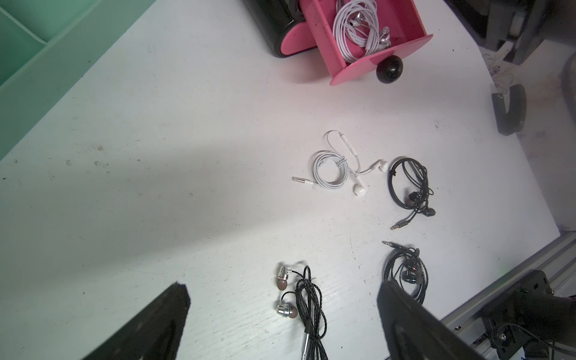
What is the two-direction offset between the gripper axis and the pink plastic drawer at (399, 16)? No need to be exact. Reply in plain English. It's 166 mm to the right and 151 mm up.
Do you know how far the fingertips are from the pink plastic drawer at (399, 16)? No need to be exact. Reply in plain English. Looks like 371 mm.
